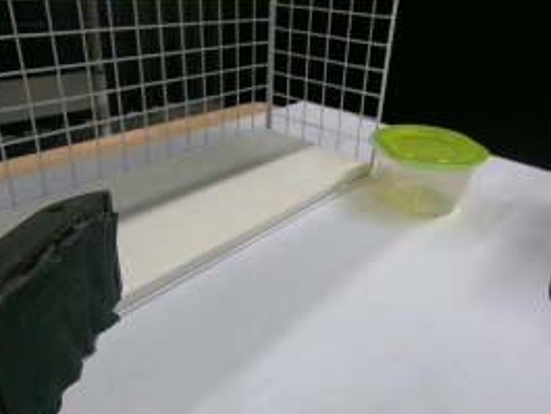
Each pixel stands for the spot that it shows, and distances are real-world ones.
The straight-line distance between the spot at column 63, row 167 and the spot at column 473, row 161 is 405mm.
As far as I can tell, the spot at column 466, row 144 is 421mm from the camera.
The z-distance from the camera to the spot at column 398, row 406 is 240mm.
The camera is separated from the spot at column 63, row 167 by 479mm.
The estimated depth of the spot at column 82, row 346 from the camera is 74mm.
